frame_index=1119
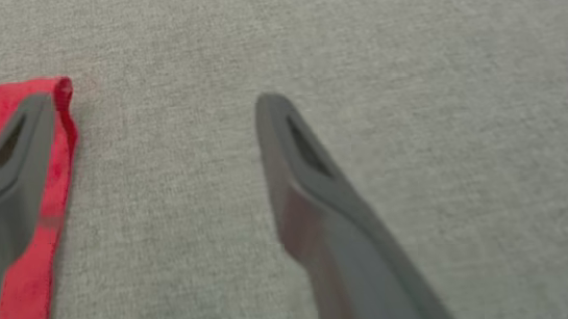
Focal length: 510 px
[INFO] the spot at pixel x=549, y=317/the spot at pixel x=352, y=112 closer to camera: The spot at pixel x=549, y=317
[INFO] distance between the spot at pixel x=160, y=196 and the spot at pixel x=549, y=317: 11.6 cm
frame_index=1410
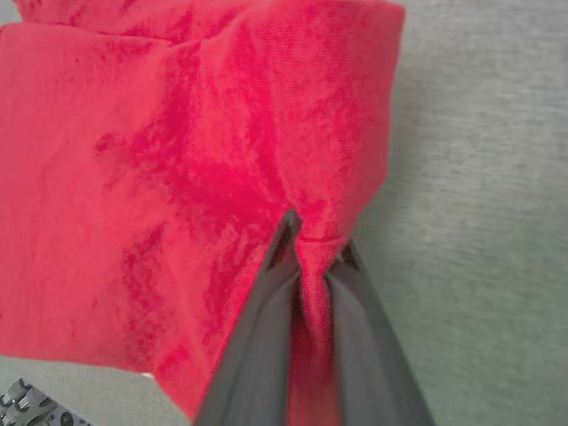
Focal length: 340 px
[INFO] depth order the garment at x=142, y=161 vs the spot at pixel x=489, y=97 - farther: The garment at x=142, y=161
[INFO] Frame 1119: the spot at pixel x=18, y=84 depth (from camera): 18.5 cm
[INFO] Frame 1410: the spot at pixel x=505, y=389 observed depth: 10.1 cm
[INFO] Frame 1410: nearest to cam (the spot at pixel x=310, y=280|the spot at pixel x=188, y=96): The spot at pixel x=310, y=280
